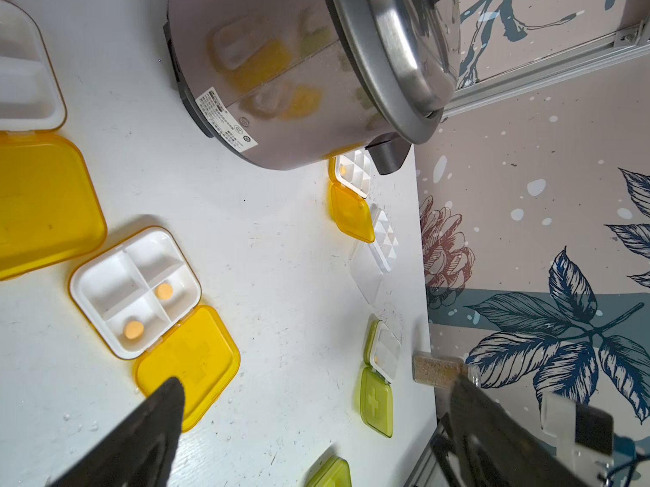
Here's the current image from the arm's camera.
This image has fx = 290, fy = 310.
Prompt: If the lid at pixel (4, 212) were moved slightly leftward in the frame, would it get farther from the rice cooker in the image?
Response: yes

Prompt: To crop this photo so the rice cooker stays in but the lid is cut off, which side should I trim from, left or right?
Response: left

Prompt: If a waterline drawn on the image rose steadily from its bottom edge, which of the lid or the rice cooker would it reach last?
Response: the rice cooker

